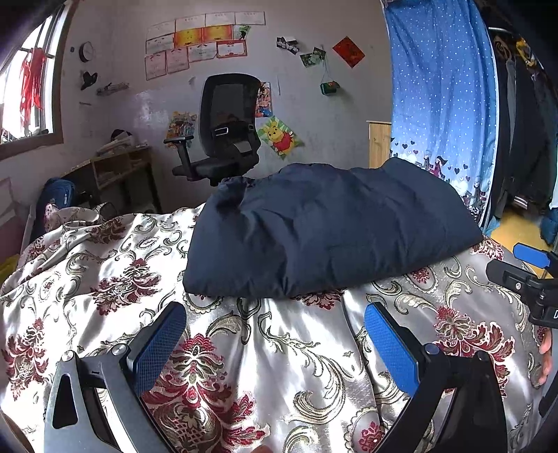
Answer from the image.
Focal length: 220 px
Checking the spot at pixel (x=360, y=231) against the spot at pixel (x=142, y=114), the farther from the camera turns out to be the spot at pixel (x=142, y=114).
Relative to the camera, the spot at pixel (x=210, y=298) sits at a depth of 29.0 cm.
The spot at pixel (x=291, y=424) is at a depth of 16.0 cm.
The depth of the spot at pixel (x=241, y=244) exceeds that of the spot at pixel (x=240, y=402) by 9.5 cm.
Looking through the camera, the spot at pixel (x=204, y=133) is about 95.7 cm away.
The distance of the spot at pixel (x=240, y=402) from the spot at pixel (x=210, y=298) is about 15.2 cm.
